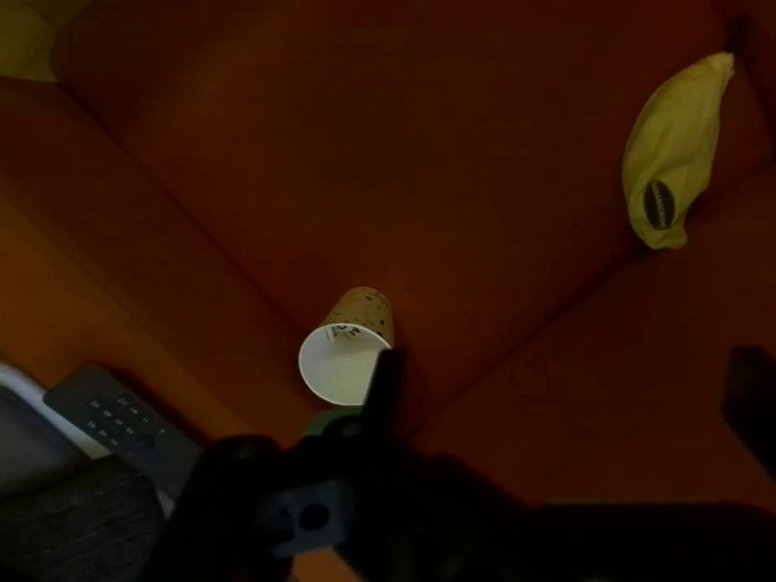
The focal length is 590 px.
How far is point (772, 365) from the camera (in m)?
0.142
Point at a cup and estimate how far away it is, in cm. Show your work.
Location: (345, 364)
Endpoints: (321, 397), (375, 289)
Size in the image = sqrt((375 - 321)^2 + (397 - 289)^2) = 121 px
Real size ≈ 12.2 cm
Distance from the camera = focal length * real size / size in the image = 590 * 12.2 / 121 = 59.5 cm
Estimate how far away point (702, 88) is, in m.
0.572
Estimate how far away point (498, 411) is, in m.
0.622
